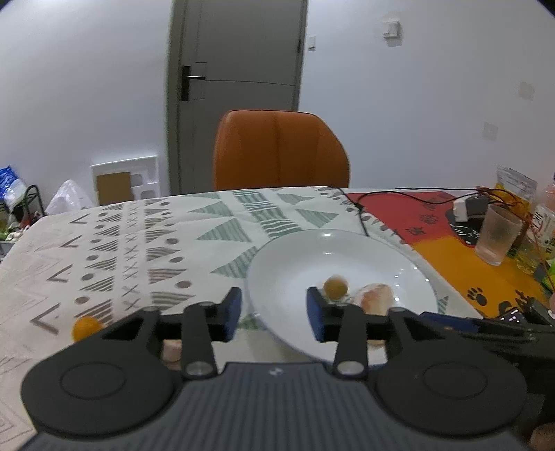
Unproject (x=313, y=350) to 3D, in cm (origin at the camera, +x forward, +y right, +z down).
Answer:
(19.1, 3.0, 9.6)

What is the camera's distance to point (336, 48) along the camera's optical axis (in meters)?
1.15

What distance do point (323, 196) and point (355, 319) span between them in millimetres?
475

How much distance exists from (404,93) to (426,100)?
12.2cm

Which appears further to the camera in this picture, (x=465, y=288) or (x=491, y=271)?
(x=491, y=271)

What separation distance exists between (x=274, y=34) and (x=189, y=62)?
0.59m

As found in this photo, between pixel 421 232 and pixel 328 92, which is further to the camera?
pixel 328 92

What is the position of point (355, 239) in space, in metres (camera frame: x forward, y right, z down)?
(0.330, 0.106, 0.011)

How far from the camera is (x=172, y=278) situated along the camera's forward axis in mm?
282

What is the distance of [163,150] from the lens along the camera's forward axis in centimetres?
147.5

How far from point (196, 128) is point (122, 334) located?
1630mm

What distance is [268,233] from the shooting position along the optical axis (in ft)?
1.27

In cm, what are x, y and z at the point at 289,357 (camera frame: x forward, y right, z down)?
(21.0, 1.2, 11.2)

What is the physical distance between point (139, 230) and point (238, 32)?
153.8 centimetres

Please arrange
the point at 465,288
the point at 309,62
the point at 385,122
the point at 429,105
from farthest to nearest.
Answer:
the point at 309,62
the point at 385,122
the point at 429,105
the point at 465,288

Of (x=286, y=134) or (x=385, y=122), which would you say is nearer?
(x=286, y=134)

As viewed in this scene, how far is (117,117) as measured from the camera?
1.25 meters

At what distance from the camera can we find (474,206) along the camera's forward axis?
1.619 feet

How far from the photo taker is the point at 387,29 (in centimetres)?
77.6

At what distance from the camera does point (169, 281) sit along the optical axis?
0.28 meters

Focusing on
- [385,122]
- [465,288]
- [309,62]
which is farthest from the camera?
[309,62]

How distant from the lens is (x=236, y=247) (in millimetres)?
349

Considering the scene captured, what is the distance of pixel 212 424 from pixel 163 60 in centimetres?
170.2
